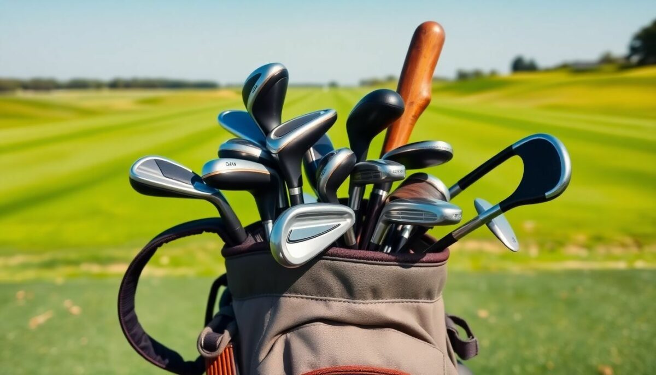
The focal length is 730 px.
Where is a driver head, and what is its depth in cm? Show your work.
Location: (298, 145)
Opposite edges: (291, 204), (311, 112)
Size in the image = sqrt((311 - 291)^2 + (204 - 112)^2) = 94 px
Actual size ≈ 10.3 cm
Distance = focal length * actual size / size in the image = 730 * 10.3 / 94 = 80.0 cm
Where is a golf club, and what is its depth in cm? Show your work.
Location: (531, 183)
Opposite edges: (425, 250), (564, 148)
Size in the image = sqrt((564 - 425)^2 + (250 - 148)^2) = 172 px
Actual size ≈ 18.8 cm
Distance = focal length * actual size / size in the image = 730 * 18.8 / 172 = 79.8 cm
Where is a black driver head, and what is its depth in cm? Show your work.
Location: (372, 118)
Opposite edges: (351, 148), (393, 91)
Size in the image = sqrt((393 - 351)^2 + (148 - 91)^2) = 71 px
Actual size ≈ 8.0 cm
Distance = focal length * actual size / size in the image = 730 * 8.0 / 71 = 82.3 cm
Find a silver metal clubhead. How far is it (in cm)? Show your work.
Location: (414, 216)
Opposite edges: (376, 224), (459, 207)
Size in the image = sqrt((459 - 376)^2 + (224 - 207)^2) = 85 px
Actual size ≈ 9.0 cm
Distance = focal length * actual size / size in the image = 730 * 9.0 / 85 = 77.3 cm
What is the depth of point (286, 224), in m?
0.73
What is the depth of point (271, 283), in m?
0.81
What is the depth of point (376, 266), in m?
0.79
